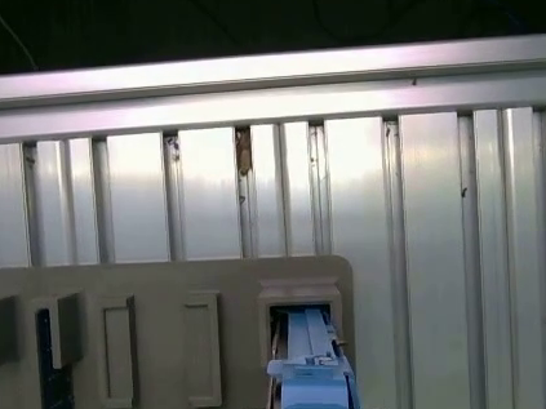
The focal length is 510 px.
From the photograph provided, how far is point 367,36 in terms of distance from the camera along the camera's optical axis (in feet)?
3.689

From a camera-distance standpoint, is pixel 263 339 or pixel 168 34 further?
pixel 168 34

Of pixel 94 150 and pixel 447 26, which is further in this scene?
pixel 447 26

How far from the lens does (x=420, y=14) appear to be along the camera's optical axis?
1118 millimetres

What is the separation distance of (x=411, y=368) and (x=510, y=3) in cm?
107.0

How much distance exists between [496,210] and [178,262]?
0.174 meters

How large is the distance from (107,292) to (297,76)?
15.5 cm

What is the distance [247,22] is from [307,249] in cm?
95.9

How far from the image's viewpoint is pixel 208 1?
1145mm

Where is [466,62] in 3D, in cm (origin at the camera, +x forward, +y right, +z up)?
(27.6, 10.3, 7.5)

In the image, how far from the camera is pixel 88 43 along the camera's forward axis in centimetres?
116.1

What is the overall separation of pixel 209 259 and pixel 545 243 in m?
0.183

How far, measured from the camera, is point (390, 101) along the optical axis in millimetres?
280

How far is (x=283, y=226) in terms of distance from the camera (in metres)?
0.282

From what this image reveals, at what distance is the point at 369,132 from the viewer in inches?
11.04

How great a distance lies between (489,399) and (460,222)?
99 mm

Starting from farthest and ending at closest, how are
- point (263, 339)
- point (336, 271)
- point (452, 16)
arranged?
point (452, 16), point (336, 271), point (263, 339)

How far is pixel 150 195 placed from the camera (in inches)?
11.24

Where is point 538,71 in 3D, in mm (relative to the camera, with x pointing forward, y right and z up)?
(275, 142, 71)

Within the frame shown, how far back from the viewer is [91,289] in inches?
10.91

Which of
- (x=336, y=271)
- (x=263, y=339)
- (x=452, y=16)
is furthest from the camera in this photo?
(x=452, y=16)

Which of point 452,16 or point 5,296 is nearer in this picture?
point 5,296

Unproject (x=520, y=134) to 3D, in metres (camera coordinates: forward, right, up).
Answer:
(0.276, 0.133, 0.037)
